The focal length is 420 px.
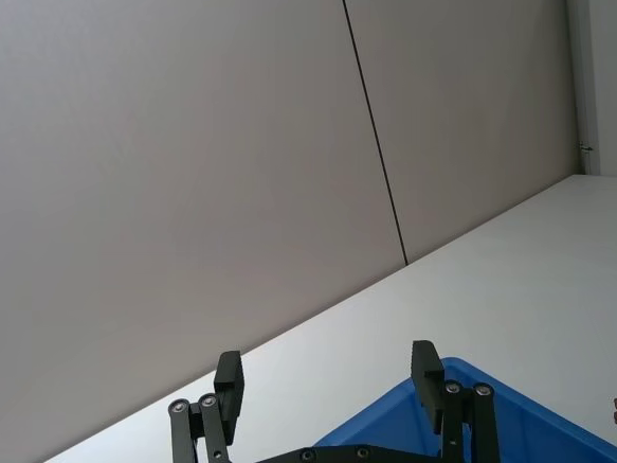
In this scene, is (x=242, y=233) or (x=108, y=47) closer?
(x=108, y=47)

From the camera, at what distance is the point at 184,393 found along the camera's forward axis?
51.7cm

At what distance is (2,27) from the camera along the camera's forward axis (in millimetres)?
387

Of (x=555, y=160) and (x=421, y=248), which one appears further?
(x=555, y=160)

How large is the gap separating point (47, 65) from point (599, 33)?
0.791 metres

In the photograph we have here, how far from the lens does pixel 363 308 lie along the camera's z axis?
1.917 feet

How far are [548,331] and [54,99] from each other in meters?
0.568

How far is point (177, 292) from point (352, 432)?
29.2 centimetres

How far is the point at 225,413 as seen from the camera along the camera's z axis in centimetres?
15.2

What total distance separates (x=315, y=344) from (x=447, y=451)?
0.405 metres

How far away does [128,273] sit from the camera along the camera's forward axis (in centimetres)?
47.8

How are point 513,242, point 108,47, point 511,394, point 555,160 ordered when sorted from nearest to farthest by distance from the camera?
1. point 511,394
2. point 108,47
3. point 513,242
4. point 555,160

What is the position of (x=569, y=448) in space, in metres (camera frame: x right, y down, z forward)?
(0.161, 0.133, 0.260)

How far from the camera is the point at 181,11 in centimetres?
45.6

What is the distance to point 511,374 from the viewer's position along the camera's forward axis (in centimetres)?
40.3

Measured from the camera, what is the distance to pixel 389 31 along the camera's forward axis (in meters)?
0.579

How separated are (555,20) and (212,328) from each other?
2.468 ft

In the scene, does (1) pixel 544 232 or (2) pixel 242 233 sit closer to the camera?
(2) pixel 242 233

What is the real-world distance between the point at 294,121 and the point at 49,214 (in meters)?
0.304

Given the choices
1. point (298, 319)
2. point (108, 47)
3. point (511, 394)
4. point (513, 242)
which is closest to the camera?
point (511, 394)

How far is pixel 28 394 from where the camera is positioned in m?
0.451

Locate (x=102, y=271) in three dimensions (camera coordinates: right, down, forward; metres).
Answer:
(-0.231, 0.045, 0.464)

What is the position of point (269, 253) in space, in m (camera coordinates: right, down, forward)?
(-0.052, 0.029, 0.558)
